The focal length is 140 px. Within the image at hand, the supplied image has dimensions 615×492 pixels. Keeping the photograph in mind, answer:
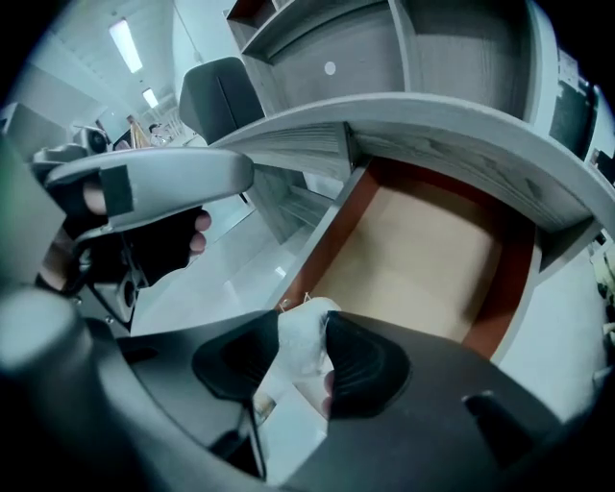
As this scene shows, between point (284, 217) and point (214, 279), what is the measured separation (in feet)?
1.940

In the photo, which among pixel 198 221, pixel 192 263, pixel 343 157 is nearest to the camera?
pixel 198 221

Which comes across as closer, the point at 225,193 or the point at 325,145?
the point at 225,193

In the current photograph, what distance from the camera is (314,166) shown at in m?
0.181

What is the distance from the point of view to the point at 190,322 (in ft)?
2.445

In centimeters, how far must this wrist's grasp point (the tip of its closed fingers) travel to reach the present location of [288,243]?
82.6

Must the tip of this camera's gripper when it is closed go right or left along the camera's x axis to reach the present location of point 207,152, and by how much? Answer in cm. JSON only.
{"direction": "left", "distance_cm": 3.9}

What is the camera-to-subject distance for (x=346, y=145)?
0.123m

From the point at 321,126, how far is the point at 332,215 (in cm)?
9.3

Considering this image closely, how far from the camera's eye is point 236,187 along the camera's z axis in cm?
6.8

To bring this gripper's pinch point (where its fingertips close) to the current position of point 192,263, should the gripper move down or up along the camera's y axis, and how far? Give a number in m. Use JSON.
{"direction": "down", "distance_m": 0.080}

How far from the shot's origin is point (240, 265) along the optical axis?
0.888m

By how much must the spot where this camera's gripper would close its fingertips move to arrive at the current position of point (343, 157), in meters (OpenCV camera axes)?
(0.045, -0.140, 0.029)

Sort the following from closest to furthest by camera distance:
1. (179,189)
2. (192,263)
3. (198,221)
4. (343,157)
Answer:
1. (179,189)
2. (198,221)
3. (343,157)
4. (192,263)

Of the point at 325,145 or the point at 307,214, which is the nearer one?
the point at 325,145

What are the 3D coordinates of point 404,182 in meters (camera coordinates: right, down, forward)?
(0.126, -0.076, 0.160)

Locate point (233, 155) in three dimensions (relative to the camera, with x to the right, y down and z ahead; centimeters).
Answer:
(-3.7, -4.2, 6.1)

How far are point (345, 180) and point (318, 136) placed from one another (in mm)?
57

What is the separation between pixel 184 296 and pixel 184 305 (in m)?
0.074

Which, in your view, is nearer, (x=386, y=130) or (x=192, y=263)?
(x=386, y=130)

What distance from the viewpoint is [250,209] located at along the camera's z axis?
83.6cm

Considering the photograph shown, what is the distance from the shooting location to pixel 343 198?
0.141 metres

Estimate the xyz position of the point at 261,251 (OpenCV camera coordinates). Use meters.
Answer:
(-0.308, 0.075, 0.945)

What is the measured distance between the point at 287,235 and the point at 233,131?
70.2cm

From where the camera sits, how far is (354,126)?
0.105 meters

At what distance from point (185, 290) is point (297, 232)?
806 mm

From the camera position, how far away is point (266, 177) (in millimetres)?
680
